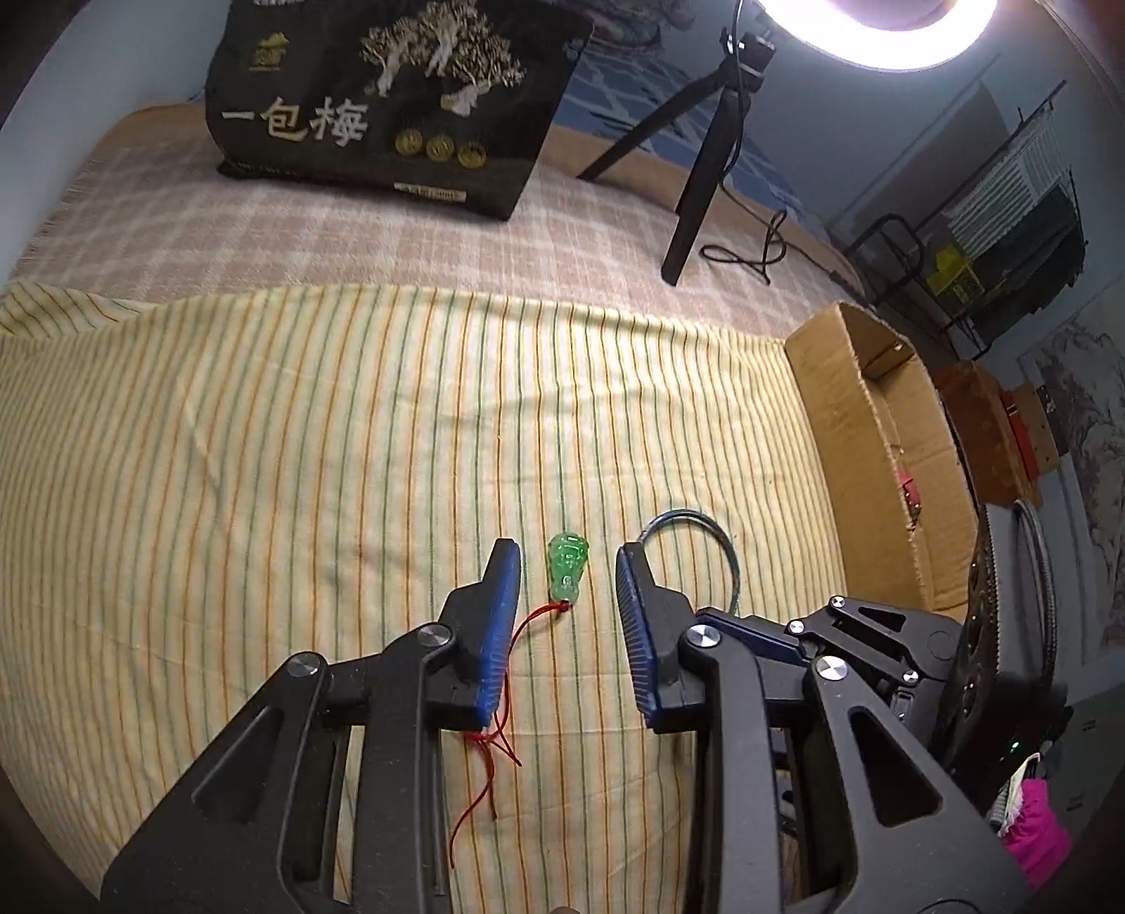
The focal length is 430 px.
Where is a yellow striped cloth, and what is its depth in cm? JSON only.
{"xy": [282, 458], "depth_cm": 14.8}
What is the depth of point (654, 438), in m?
0.224
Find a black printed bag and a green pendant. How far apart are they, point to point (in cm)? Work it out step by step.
Black printed bag: pixel (394, 99), depth: about 17.5 cm
Green pendant: pixel (568, 574), depth: about 17.4 cm
Offset across the image: about 27.0 cm
Depth offset = 17.5 - 17.4 = 0.1 cm
Total distance = sqrt(offset across the image^2 + depth offset^2) = sqrt(27.0^2 + 0.1^2) = 27.0 cm
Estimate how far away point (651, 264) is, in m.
0.300
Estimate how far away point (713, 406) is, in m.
0.250
